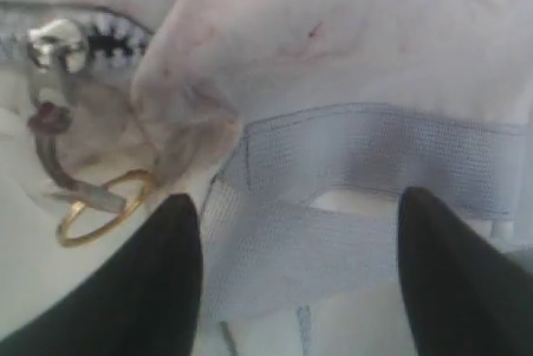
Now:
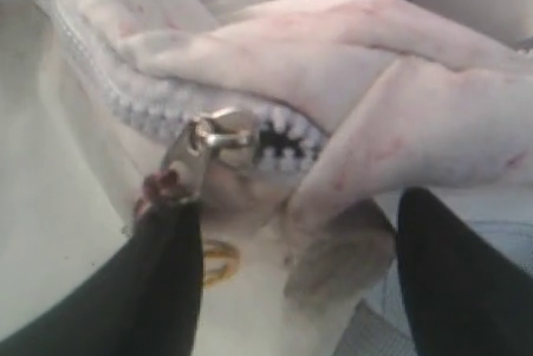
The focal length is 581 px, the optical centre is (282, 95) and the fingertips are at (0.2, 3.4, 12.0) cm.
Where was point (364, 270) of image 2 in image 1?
[215, 149]
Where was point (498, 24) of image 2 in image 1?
out of view
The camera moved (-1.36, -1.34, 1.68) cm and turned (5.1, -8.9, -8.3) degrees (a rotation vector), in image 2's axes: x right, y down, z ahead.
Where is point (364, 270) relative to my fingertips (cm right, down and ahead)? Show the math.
In image 1: (215, 149)
Lens distortion: small
With the camera's turn undone = (215, 149) rotated by (-5.1, 8.9, 8.3) degrees = (294, 197)
Disparity in y = 197 − 270 = -73 px
Pixels from centre = 197 − 95 = 102 px
Depth = (focal length × move down − pixels from centre × move ahead) / disparity = (581 × (-1.34) − 102 × 1.68) / (-73) = (-778.54 − 171.36) / (-73) = -949.9 / (-73) = 13.0 cm
Right of the camera = (x − centre x) × depth / focal length = (364 − 282) × 13.0 / 581 = 1.8 cm
Down from the camera = (y − centre y) × depth / focal length = (270 − 95) × 13.0 / 581 = 3.9 cm
From the fingertips = (right, down, depth) − fingertips = (1.8, 3.9, 13.0) − (0.2, 3.4, 12.0) = (1.6, 0.5, 1.0) cm
Between the fingers? maybe
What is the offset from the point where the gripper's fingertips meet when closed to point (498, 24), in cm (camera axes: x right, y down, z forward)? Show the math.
In image 1: out of view, so can't triangulate
Depth by eye ≈ 21.9 cm
Right of the camera = (x − centre x) × depth / focal length = (498 − 282) × 21.9 / 581 = 8.1 cm
Down from the camera = (y − centre y) × depth / focal length = (24 − 95) × 21.9 / 581 = -2.7 cm
From the fingertips = (right, down, depth) − fingertips = (8.1, -2.7, 21.9) − (0.2, 3.4, 12.0) = (7.9, -6.1, 9.9) cm
Between the fingers? no
